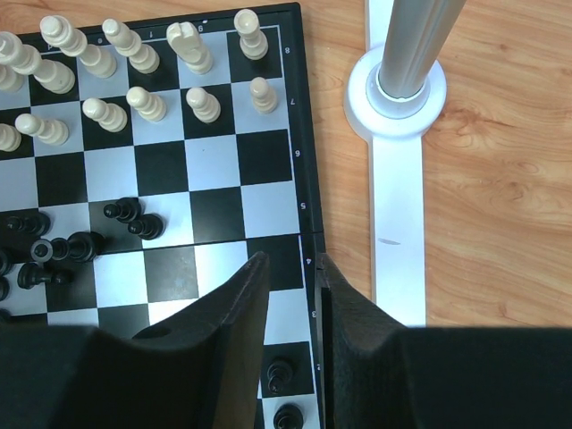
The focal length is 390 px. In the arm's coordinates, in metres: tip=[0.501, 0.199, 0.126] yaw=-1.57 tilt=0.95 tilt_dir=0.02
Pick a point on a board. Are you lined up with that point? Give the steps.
Board: pixel (222, 174)
Where the gripper would land if lowered straight down: (300, 256)
Error right in the picture ≈ -0.047 m
Error up in the picture ≈ 0.050 m
Picture right, in the arm's axes = (cos(yaw), sin(yaw)) = (cos(-1.57), sin(-1.57)) = (0.001, -1.000)
Picture up, in the arm's axes = (-sin(yaw), cos(yaw)) = (1.000, 0.001)
Move = error right × picture right + error up × picture up = -0.047 × (0.001, -1.000) + 0.050 × (1.000, 0.001) = (0.050, 0.047) m
Target = tip + move = (0.501, 0.199) + (0.050, 0.047) = (0.551, 0.246) m
Distance to move = √(0.050² + 0.047²) = 0.069 m
Lined up (within 0.02 m)? 0.069 ≥ 0.02, so no
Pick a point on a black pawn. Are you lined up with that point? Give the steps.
Black pawn: pixel (145, 227)
Where the gripper would land if lowered straight down: (300, 256)
Error right in the picture ≈ -0.087 m
Error up in the picture ≈ 0.017 m
Picture right, in the arm's axes = (cos(yaw), sin(yaw)) = (cos(-1.57), sin(-1.57)) = (0.001, -1.000)
Picture up, in the arm's axes = (-sin(yaw), cos(yaw)) = (1.000, 0.001)
Move = error right × picture right + error up × picture up = -0.087 × (0.001, -1.000) + 0.017 × (1.000, 0.001) = (0.017, 0.087) m
Target = tip + move = (0.501, 0.199) + (0.017, 0.087) = (0.518, 0.286) m
Distance to move = √(0.017² + 0.087²) = 0.089 m
Lined up (within 0.02 m)? 0.089 ≥ 0.02, so no
